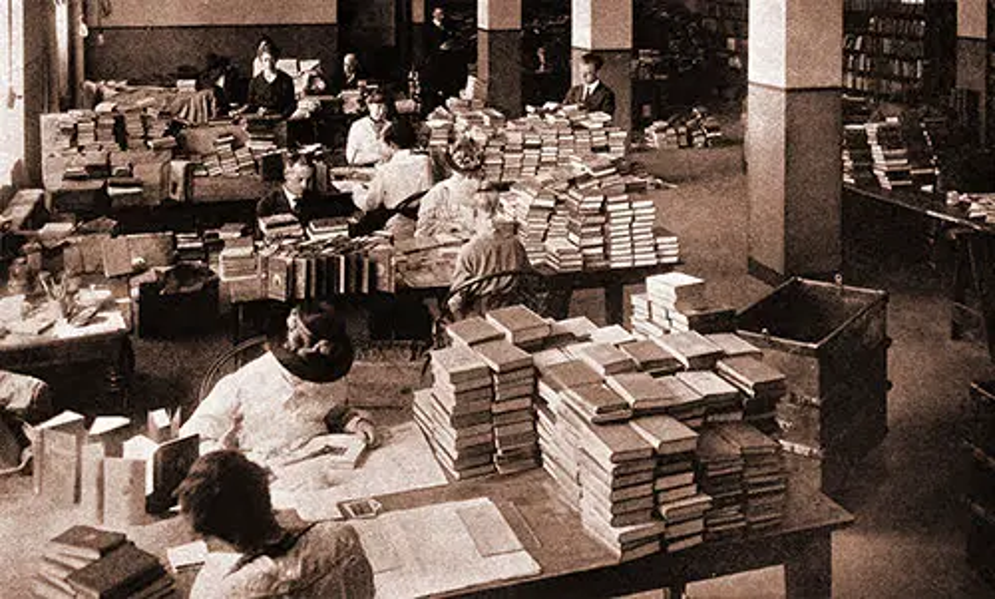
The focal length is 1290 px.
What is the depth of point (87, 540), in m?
3.787
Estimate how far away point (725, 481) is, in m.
4.027
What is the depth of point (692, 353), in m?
4.488
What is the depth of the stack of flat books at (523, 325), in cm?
473.8
